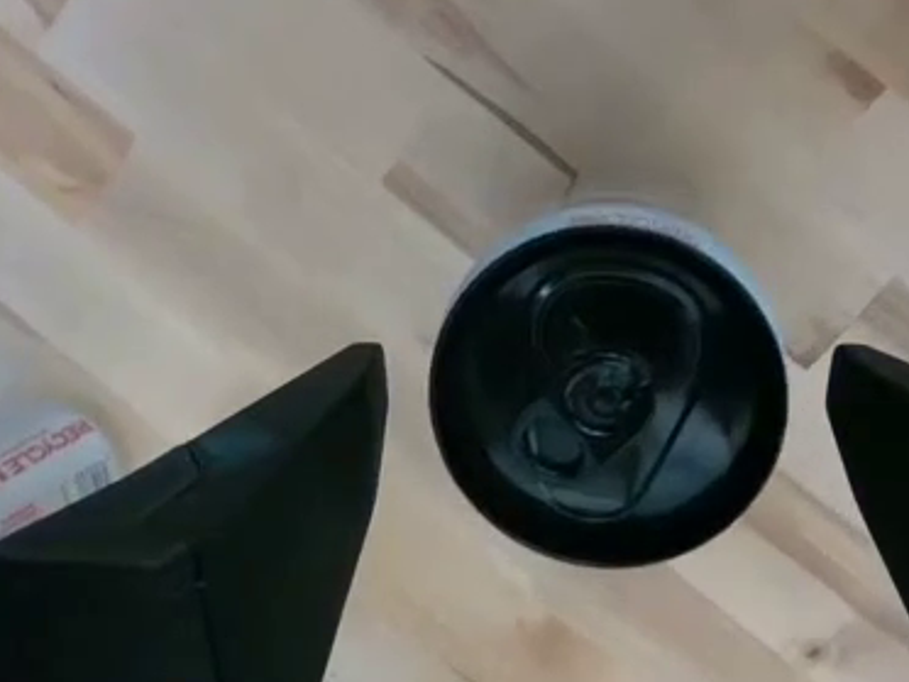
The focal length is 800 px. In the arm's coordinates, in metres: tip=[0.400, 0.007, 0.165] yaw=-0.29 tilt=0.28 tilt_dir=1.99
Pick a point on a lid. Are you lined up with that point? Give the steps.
Lid: at (609, 367)
Spot straight below the gripper: (636, 361)
Gap right in the picture ≈ -0.005 m
Gap up in the picture ≈ -0.001 m
Picture right, in the arm's axes = (cos(yaw), sin(yaw)) = (cos(-0.29), sin(-0.29)) = (0.958, -0.286)
Picture up, in the arm's axes = (-sin(yaw), cos(yaw)) = (0.286, 0.958)
Move = gap right × picture right + gap up × picture up = -0.005 × (0.958, -0.286) + (-0.001) × (0.286, 0.958) = (-0.005, 0.000) m
Goal = tip + move = (0.400, 0.007) + (-0.005, 0.000) = (0.395, 0.007) m
Distance to move = √((-0.005)² + 0.000²) = 0.005 m
Lined up (within 0.02 m)? 0.005 < 0.02, so yes
